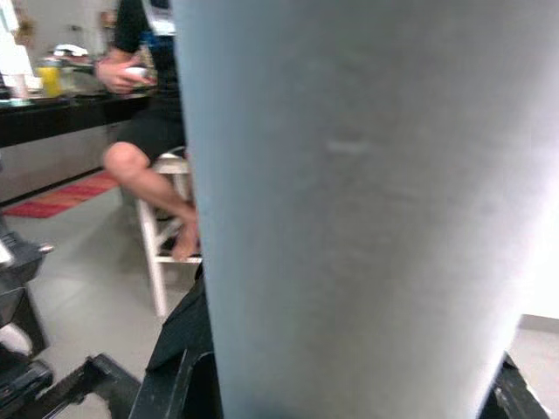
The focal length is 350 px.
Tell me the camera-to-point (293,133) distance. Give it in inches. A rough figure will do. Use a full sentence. Looking through the camera, point (293,133) is about 2 inches away.
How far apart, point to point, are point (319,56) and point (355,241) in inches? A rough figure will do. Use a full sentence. The estimated distance from point (355,241) to point (319,56) is 1 inch.
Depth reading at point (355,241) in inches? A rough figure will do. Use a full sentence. The distance from the camera to point (355,241) is 2 inches.
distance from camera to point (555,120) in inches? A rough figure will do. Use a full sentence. The distance from the camera to point (555,120) is 2 inches.
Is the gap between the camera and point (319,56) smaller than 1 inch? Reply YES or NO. NO
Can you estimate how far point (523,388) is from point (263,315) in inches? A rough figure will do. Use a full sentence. The straight-line distance between point (263,315) and point (523,388) is 2 inches.
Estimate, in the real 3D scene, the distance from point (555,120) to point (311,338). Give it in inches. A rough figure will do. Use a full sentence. A string stretched from point (555,120) to point (311,338) would measure 2 inches.
